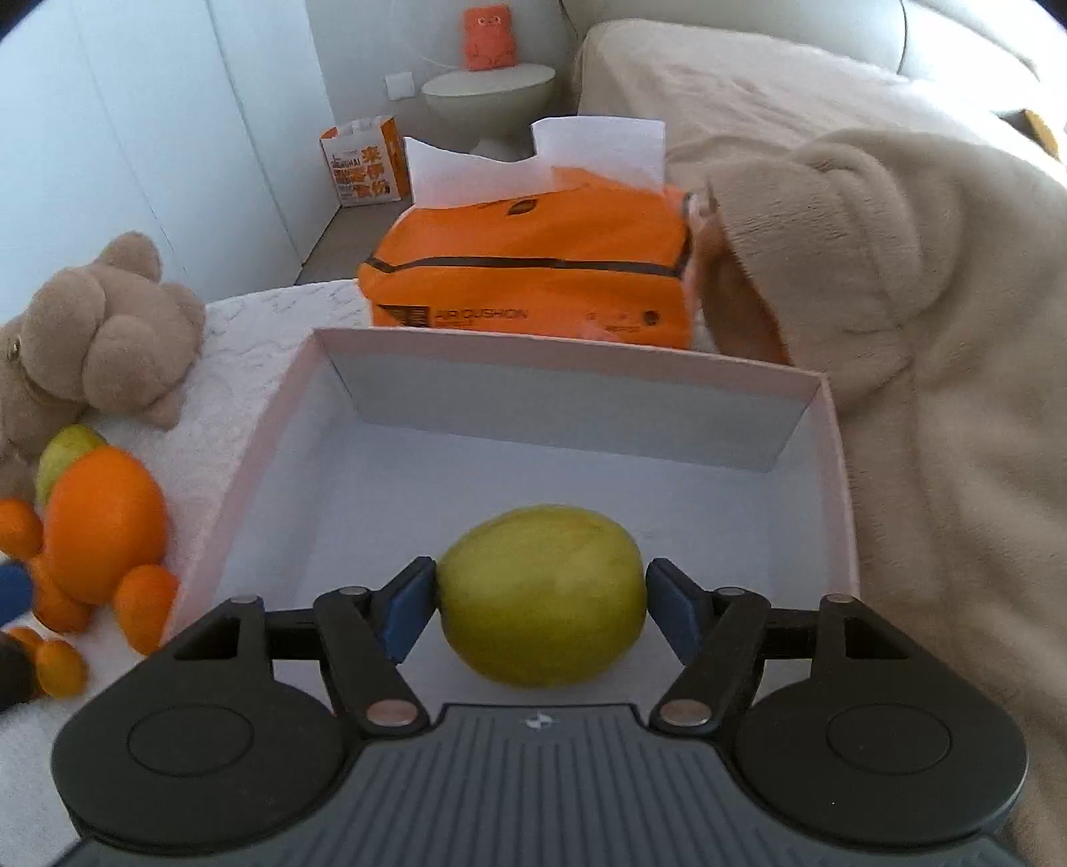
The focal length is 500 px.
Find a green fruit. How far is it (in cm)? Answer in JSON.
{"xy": [542, 588], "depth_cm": 10.1}
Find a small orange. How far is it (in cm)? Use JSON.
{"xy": [146, 594], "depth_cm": 15.5}
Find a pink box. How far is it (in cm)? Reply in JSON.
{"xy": [391, 441], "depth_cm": 22.5}
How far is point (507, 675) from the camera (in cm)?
10.9
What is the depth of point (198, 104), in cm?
64.6
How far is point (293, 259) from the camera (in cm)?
115.1
